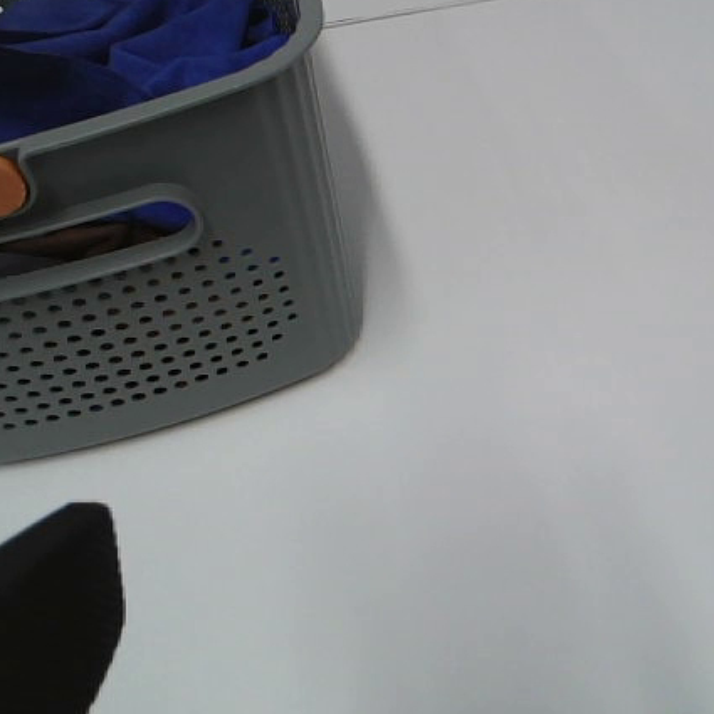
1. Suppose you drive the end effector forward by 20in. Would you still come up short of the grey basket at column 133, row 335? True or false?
false
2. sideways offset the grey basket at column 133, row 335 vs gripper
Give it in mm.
left: 138mm
